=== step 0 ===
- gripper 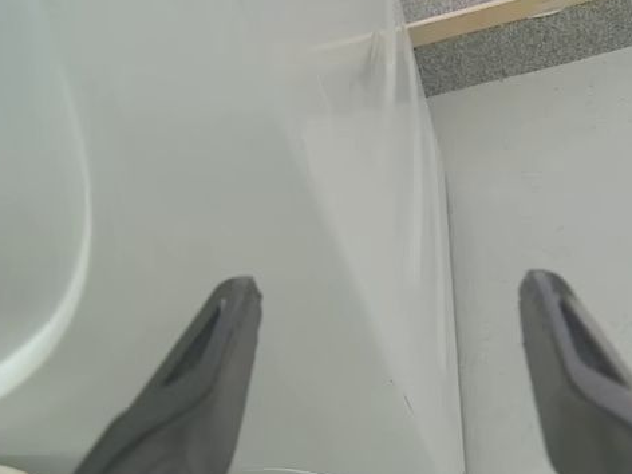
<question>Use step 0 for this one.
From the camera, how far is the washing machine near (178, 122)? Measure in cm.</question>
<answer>24.3 centimeters</answer>
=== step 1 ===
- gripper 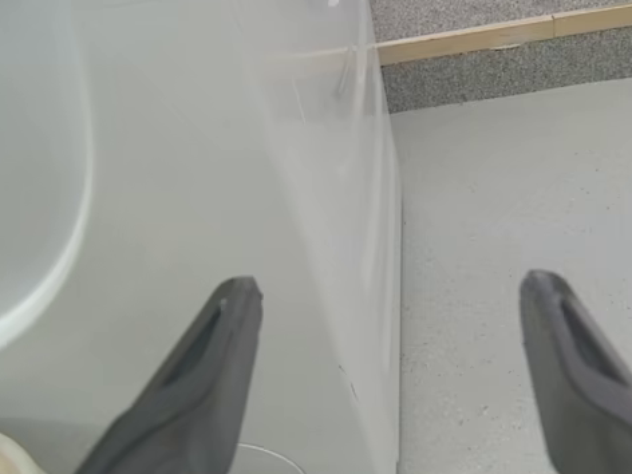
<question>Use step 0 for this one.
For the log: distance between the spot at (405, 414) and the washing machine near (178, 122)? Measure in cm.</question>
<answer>19.9 centimeters</answer>
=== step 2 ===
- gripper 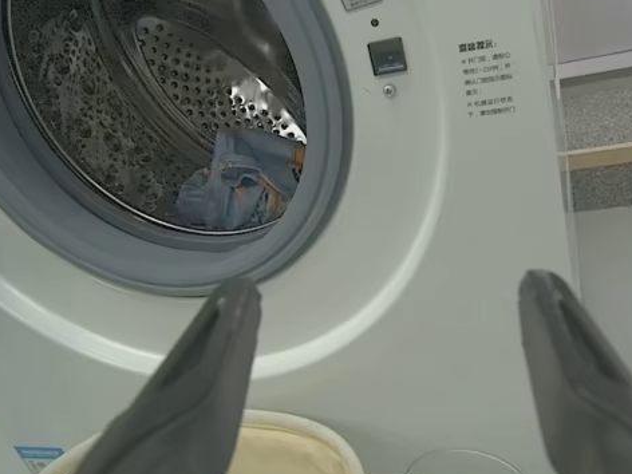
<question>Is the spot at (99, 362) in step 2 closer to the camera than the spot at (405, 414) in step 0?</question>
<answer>no</answer>
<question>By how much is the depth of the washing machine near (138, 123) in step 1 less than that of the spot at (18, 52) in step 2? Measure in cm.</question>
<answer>29.1 centimeters</answer>
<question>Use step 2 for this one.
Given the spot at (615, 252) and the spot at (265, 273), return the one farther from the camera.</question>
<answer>the spot at (615, 252)</answer>
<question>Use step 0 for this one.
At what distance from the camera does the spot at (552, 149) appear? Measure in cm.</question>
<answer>75.3 centimeters</answer>
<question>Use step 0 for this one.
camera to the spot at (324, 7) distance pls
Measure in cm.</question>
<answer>31.9 centimeters</answer>
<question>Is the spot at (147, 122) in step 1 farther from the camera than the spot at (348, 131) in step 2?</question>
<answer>no</answer>
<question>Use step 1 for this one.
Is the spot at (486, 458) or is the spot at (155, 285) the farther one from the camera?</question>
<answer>the spot at (486, 458)</answer>
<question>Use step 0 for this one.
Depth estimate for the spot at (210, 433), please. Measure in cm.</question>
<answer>8.4 centimeters</answer>
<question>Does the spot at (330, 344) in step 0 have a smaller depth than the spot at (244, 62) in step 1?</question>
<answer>no</answer>
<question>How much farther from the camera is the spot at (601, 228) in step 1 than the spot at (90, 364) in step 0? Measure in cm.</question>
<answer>36.3 centimeters</answer>
